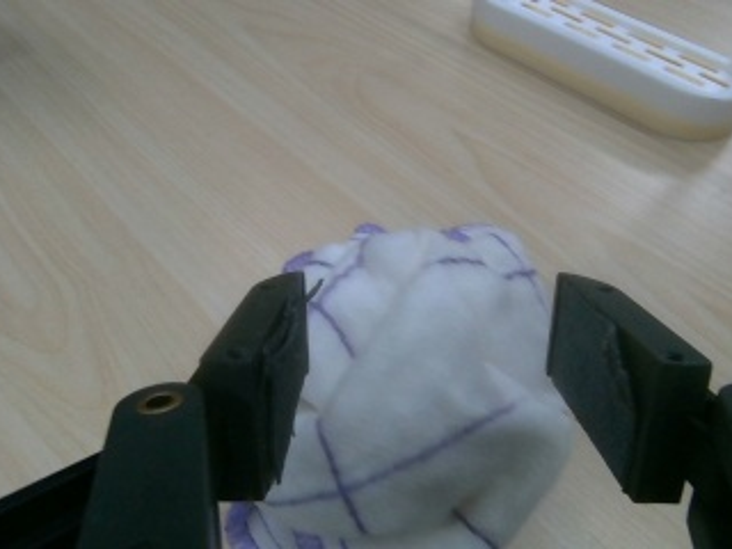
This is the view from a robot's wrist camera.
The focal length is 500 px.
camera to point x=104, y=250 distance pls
21.0 cm

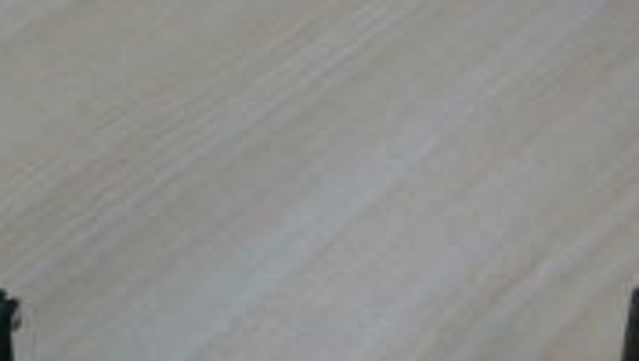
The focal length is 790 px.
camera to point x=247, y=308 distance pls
13.0 cm

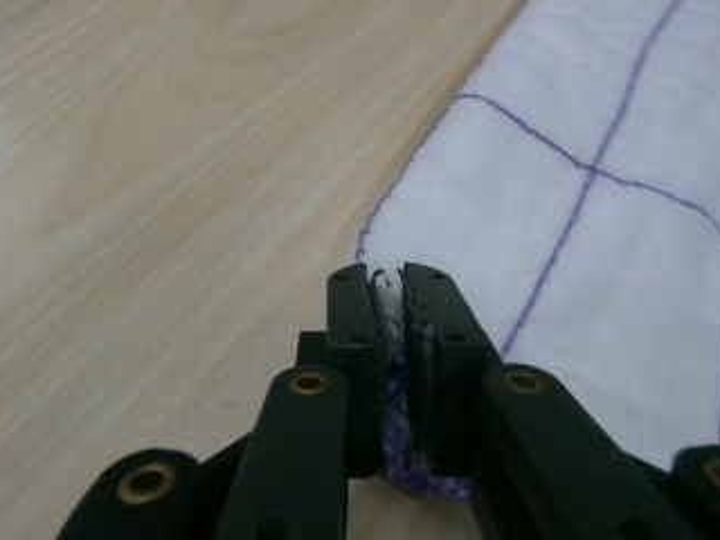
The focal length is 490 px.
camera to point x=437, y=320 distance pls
8.1 cm

